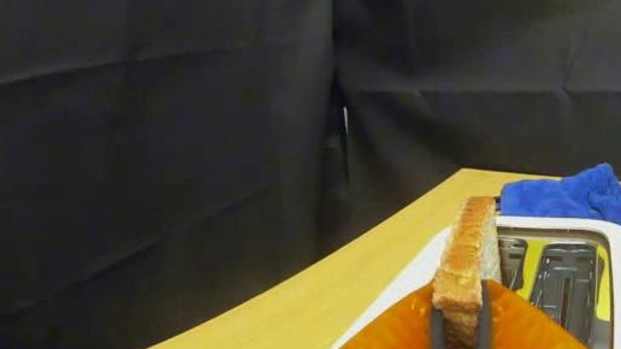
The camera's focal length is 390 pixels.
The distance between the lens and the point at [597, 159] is 58.8 centimetres.
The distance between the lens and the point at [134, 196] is 75.2 centimetres.
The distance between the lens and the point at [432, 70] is 81.9 centimetres.
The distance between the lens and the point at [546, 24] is 58.2 centimetres.
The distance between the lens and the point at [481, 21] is 68.5 centimetres.
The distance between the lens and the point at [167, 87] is 76.5 centimetres.
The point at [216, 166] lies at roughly 87.6 centimetres from the camera.
